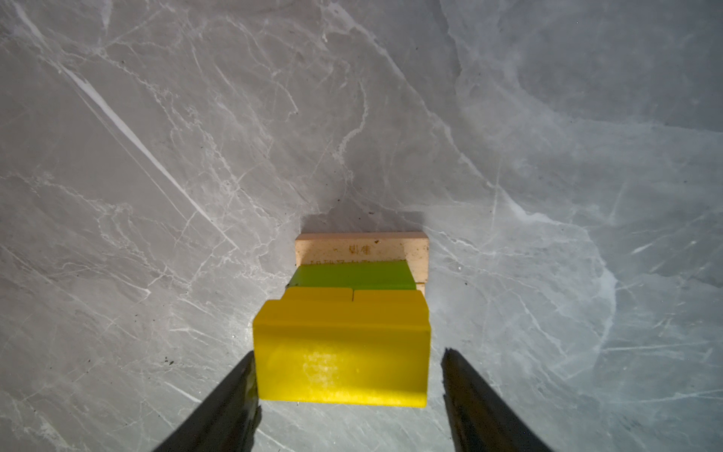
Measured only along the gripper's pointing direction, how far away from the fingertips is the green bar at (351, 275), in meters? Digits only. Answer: 0.040
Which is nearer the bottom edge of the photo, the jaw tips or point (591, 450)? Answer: point (591, 450)
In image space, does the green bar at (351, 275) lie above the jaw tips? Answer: yes
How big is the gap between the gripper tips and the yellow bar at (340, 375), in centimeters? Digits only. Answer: 0.8
